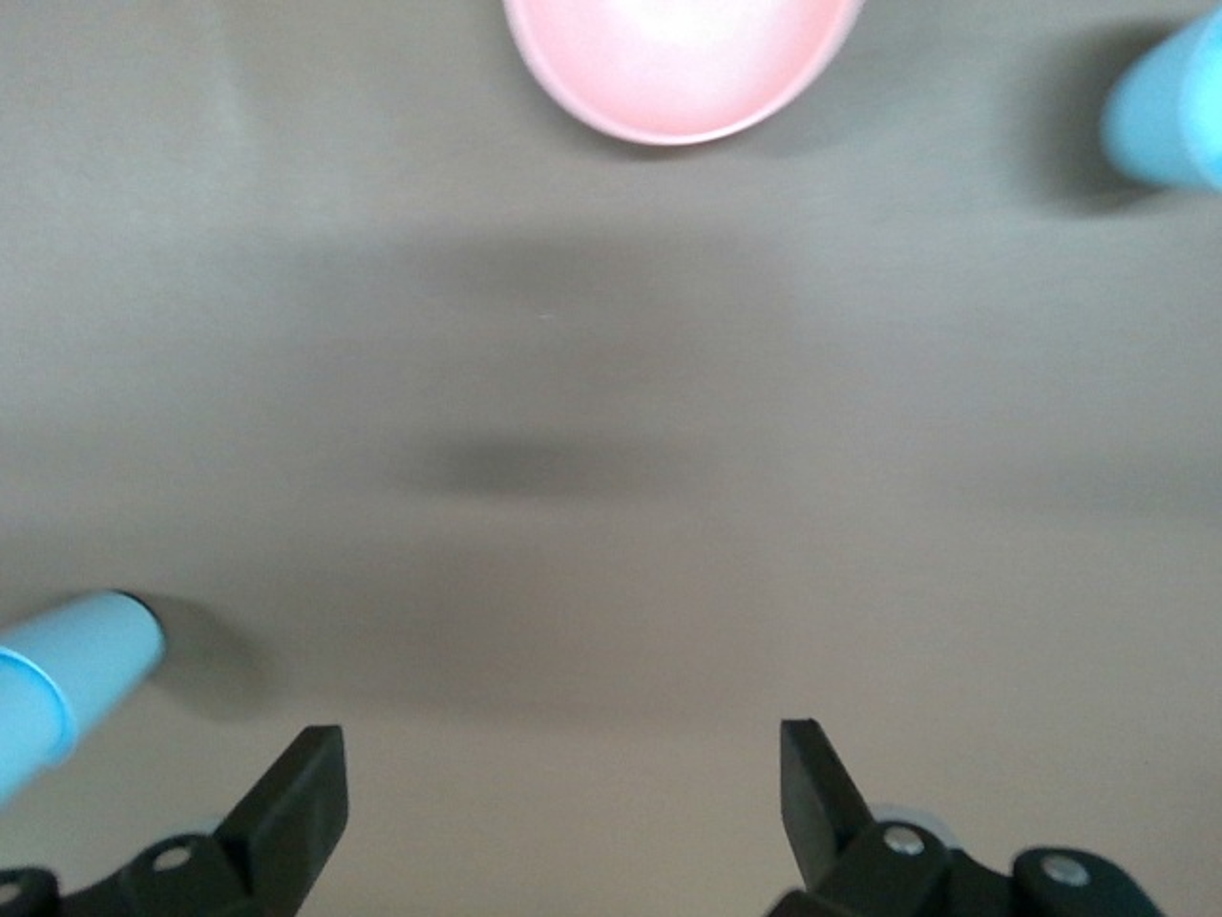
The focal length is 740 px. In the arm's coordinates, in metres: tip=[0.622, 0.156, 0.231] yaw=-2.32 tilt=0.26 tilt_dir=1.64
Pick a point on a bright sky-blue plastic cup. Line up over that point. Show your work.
Bright sky-blue plastic cup: pixel (1165, 106)
Spot straight below the gripper: (669, 443)
Error right in the image ≈ 0.188 m
Error up in the image ≈ 0.149 m
Image right, in the arm's axes = (cos(yaw), sin(yaw)) = (cos(-2.32), sin(-2.32)) = (-0.681, -0.732)
Image up, in the arm's axes = (-sin(yaw), cos(yaw)) = (0.732, -0.681)
Move = error right × image right + error up × image up = 0.188 × (-0.681, -0.732) + 0.149 × (0.732, -0.681) = (-0.019, -0.239) m
Target = tip + move = (0.622, 0.156) + (-0.019, -0.239) = (0.603, -0.083) m
Distance to move = √((-0.019)² + (-0.239)²) = 0.240 m
Lined up before the move (within 0.02 m)? 0.240 ≥ 0.02, so no
